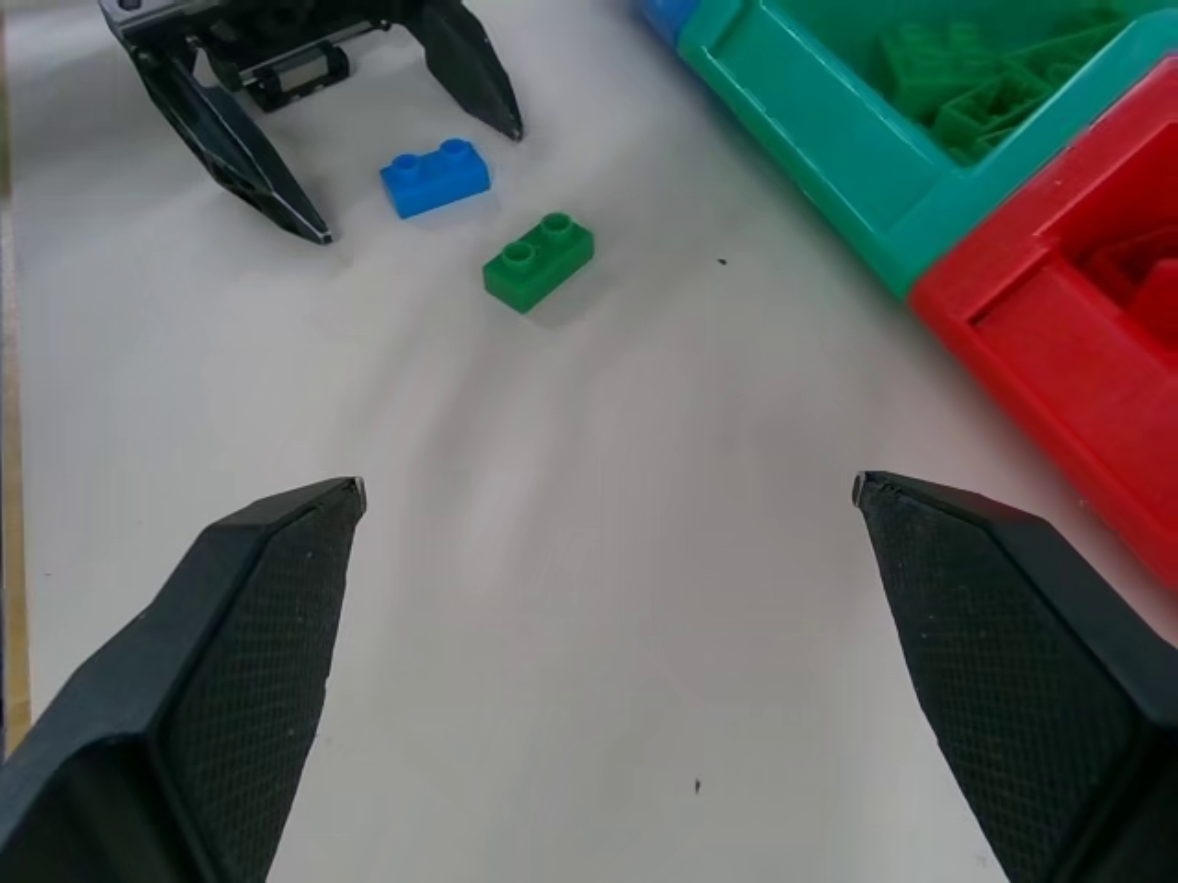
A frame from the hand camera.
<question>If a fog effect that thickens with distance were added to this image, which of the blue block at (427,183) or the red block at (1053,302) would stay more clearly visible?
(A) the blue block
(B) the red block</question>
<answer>B</answer>
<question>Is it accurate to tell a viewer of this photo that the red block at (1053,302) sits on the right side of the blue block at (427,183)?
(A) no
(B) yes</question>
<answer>B</answer>
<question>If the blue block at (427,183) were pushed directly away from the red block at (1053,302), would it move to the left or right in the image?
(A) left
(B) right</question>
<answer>A</answer>
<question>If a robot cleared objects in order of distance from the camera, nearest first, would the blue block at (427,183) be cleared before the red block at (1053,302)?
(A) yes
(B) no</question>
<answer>B</answer>
